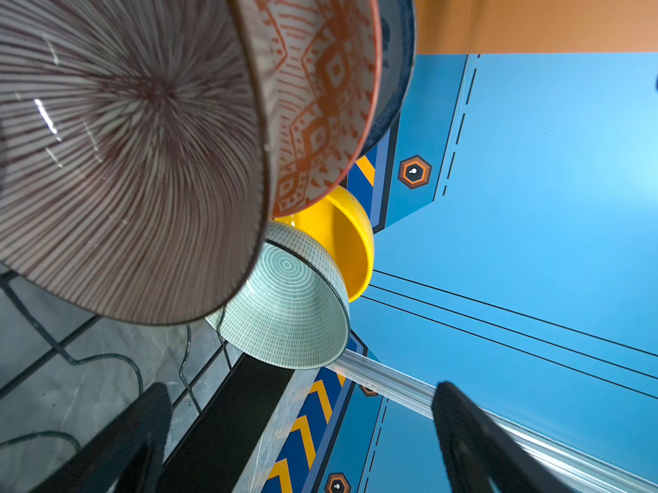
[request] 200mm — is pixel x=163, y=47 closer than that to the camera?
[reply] yes
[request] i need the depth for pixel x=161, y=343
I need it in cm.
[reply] Roughly 18.4cm from the viewpoint.
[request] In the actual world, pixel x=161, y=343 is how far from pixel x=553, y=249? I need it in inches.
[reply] I get 18.2in.
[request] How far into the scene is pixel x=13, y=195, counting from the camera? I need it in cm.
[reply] About 8.4cm from the camera.
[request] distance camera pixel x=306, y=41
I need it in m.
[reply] I'd estimate 0.128m.
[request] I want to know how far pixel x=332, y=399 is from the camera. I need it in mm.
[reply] Maybe 636mm.
